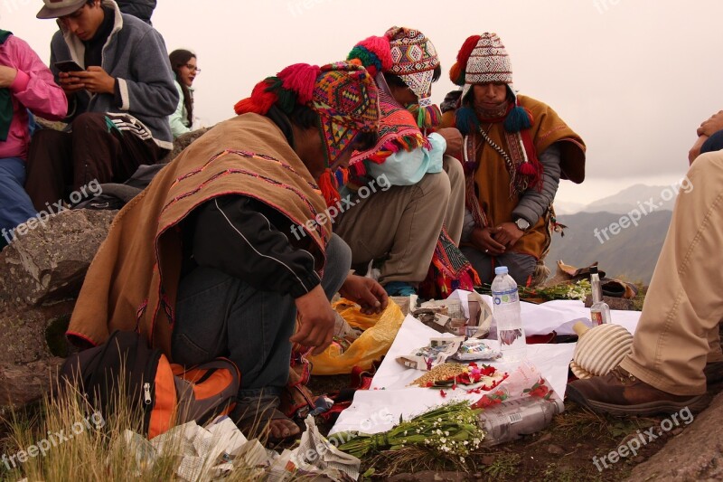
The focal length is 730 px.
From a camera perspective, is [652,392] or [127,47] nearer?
[652,392]

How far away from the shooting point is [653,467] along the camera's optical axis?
2305mm

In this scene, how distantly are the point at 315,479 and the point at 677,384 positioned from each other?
133cm

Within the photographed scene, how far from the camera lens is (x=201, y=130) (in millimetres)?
6074

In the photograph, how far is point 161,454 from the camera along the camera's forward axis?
219cm

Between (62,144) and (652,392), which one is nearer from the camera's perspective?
(652,392)

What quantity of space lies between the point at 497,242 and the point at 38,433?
12.9ft

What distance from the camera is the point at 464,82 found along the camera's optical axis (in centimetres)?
604

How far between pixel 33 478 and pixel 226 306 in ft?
3.36

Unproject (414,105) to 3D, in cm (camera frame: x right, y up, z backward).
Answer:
(38, 98, -528)

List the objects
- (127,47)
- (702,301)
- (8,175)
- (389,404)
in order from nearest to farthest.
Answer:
(702,301) → (389,404) → (8,175) → (127,47)

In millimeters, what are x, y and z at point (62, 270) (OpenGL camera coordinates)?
(-1331, -133, -3244)

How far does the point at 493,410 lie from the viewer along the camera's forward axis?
281cm

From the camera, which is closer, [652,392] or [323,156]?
[652,392]

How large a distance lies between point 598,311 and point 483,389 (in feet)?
3.03

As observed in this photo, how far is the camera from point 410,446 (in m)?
2.64

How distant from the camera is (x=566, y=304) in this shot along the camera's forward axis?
430cm

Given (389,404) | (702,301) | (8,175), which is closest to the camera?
(702,301)

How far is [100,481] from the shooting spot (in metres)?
1.97

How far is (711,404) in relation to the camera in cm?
262

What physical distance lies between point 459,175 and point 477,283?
2.70 feet

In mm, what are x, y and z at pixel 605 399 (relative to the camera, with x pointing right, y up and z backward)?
(913, -593, -2730)

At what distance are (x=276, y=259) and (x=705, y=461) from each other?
1488 millimetres
